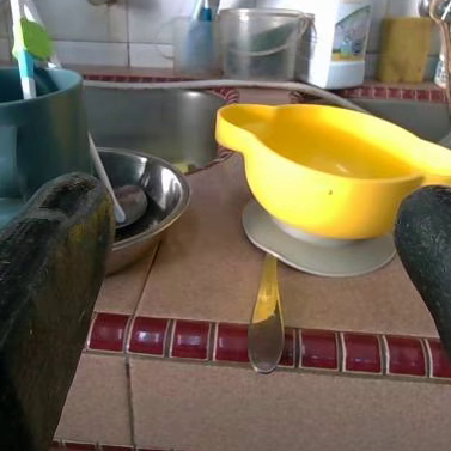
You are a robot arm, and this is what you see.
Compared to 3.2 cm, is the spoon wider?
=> no
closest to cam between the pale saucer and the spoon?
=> spoon
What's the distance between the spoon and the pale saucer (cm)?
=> 5.9
